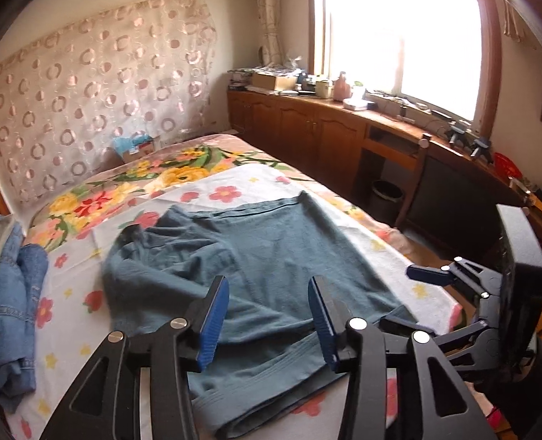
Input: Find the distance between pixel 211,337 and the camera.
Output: 0.08 m
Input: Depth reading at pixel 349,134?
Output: 1.18 m
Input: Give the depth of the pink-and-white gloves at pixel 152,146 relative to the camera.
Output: Not in the image
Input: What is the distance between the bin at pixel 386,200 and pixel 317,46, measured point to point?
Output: 1.38 m
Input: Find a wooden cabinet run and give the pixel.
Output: 345,132
